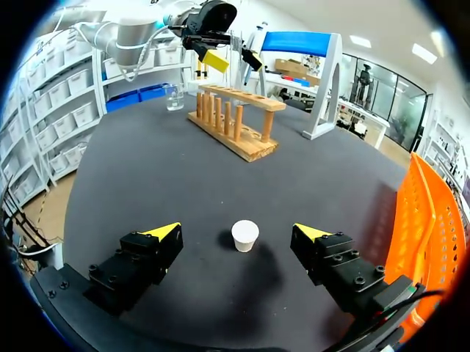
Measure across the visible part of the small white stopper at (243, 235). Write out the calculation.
Actual size ≈ 2.1 cm
Edge pixels: (233, 239), (259, 231)
Size in pixels = √((259 - 233)² + (239 - 231)²) = 27 px
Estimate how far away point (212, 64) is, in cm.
19.0
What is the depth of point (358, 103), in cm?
211.4
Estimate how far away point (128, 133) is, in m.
0.307
